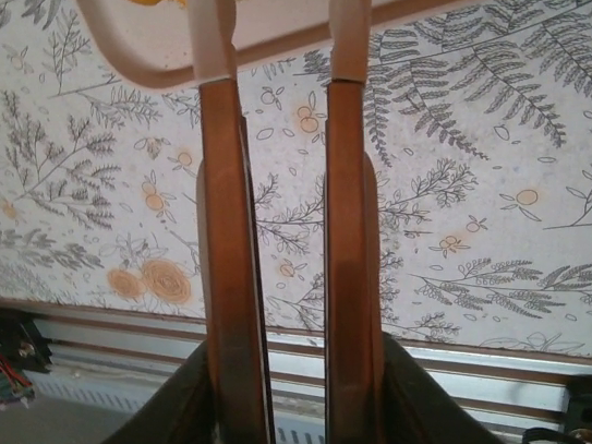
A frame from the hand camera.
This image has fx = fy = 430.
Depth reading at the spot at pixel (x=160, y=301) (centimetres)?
31.3 cm
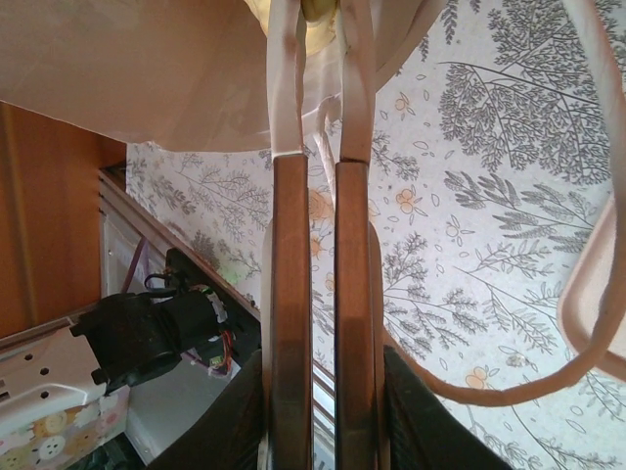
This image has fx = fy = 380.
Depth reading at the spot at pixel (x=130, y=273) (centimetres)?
57.8 cm
